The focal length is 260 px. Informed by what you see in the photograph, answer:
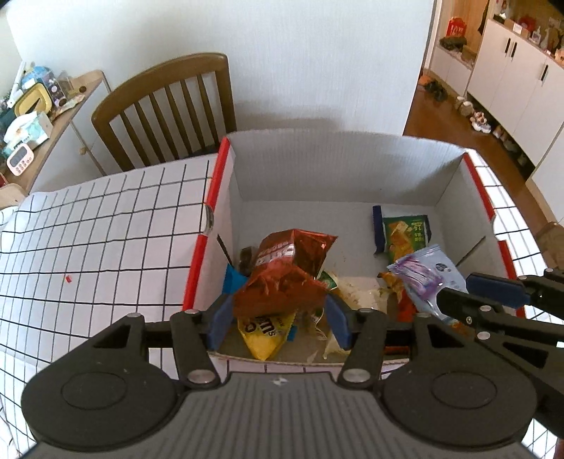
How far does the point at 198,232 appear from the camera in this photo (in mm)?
327

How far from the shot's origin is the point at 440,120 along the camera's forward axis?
1721 mm

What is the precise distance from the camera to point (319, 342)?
0.799 ft

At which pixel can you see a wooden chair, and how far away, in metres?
(162, 122), 0.750 metres

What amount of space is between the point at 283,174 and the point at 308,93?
0.841 meters

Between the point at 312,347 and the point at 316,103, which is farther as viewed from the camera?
the point at 316,103

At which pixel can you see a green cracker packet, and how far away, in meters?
(405, 233), 0.272 meters

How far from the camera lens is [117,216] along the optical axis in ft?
1.143

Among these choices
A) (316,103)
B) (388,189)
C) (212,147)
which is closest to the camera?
(388,189)

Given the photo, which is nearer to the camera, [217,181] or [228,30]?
[217,181]

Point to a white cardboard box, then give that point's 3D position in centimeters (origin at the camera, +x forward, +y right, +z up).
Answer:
[338, 170], at (29.3, 6.9, 7.5)

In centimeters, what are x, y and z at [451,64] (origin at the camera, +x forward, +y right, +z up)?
(172.1, 165.9, 164.0)

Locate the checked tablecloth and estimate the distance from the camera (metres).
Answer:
(88,240), 0.329 metres

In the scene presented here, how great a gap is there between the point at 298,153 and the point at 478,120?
228.4cm

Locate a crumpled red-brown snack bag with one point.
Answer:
[286,279]

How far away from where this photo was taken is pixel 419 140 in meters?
0.245

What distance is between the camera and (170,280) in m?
0.293

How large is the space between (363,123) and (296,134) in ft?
3.400

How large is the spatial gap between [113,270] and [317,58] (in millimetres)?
959

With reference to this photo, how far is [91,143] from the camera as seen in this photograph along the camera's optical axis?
663mm

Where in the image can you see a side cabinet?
(65,156)

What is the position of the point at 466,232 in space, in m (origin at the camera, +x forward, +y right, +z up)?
(0.246, 0.215, 0.002)

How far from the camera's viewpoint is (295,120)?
1.073m
